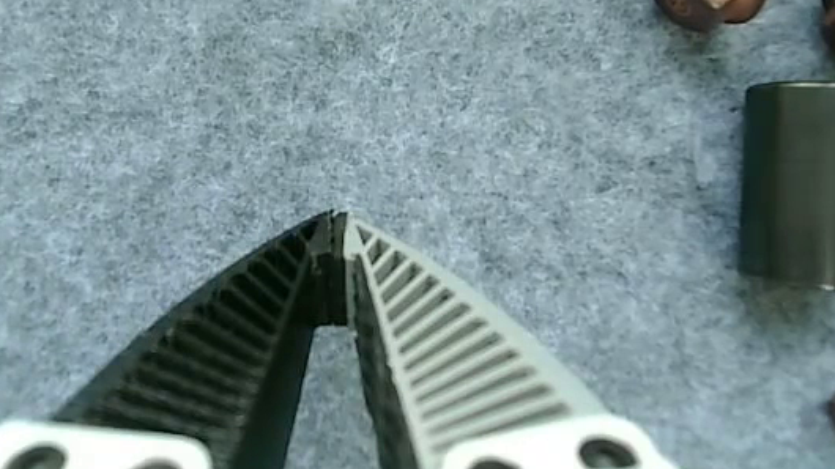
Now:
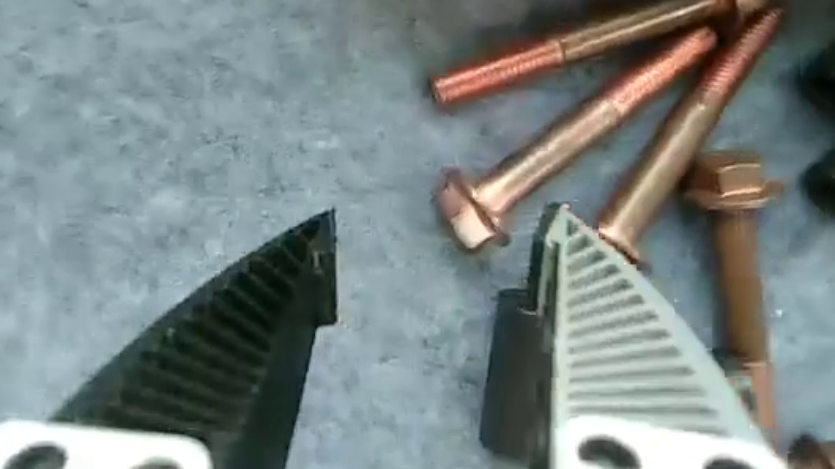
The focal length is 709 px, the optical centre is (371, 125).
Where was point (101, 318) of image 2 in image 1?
[258, 144]
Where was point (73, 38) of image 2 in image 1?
out of view
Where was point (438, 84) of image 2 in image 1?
out of view
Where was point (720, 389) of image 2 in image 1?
on the gripper
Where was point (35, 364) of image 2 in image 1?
[182, 201]
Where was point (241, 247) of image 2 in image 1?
[418, 54]
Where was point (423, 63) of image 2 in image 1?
out of view
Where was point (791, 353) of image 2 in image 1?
out of view
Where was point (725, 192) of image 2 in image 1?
out of view
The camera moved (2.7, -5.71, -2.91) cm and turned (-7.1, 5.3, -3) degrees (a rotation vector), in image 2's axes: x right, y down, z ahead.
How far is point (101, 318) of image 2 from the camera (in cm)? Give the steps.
Match in image 1: (258, 144)
Lens distortion: small
Without the rotation = (258, 144) rotated by (7.1, -5.3, 3) degrees = (190, 48)
Parallax in y = 48 - 318 = -270 px
Pixels from centre = 48 - 125 = -77 px
Depth = (focal length * move down - pixels from centre * move ahead) / parallax = (709 * (-5.71) - (-77) * (-2.91)) / (-270) = (-4048.39 - 224.07) / (-270) = -4272.46 / (-270) = 15.8 cm
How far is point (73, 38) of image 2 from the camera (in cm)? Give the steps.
Match in image 1: out of view, so can't triangulate
Estimated depth ≈ 15.4 cm
